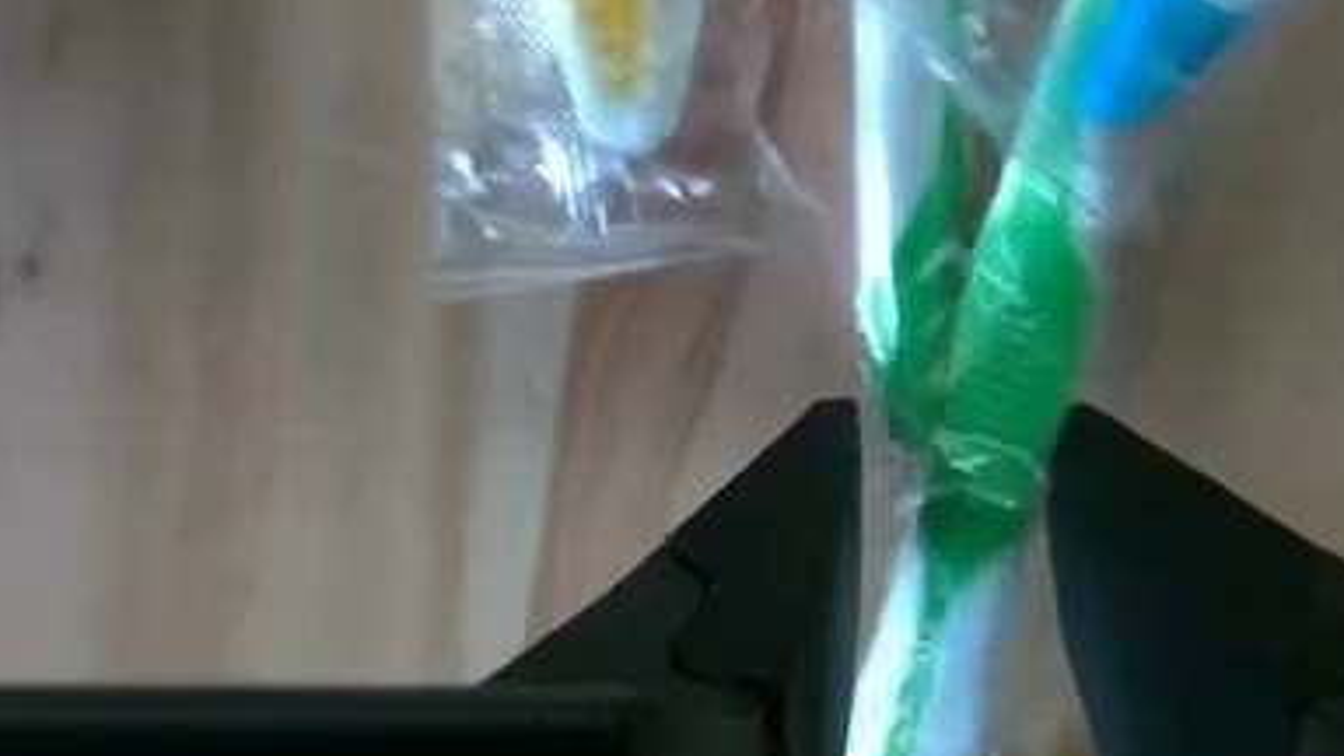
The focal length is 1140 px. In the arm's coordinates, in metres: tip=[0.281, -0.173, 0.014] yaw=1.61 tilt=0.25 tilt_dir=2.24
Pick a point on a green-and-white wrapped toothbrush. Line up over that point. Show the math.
Green-and-white wrapped toothbrush: at (981, 348)
Where the gripper would land: (944, 468)
Error right in the image: about 0.003 m
Error up in the image: about 0.012 m
Image right, in the arm's axes = (cos(yaw), sin(yaw)) = (cos(1.61), sin(1.61)) = (-0.039, 0.999)
Image up, in the arm's axes = (-sin(yaw), cos(yaw)) = (-0.999, -0.039)
Move = error right * image right + error up * image up = 0.003 * (-0.039, 0.999) + 0.012 * (-0.999, -0.039) = (-0.012, 0.003) m
Goal = tip + move = (0.281, -0.173) + (-0.012, 0.003) = (0.269, -0.170) m
Length of the move = sqrt((-0.012)^2 + 0.003^2) = 0.012 m
Lined up to begin with (within 0.02 m)? 0.012 < 0.02, so yes
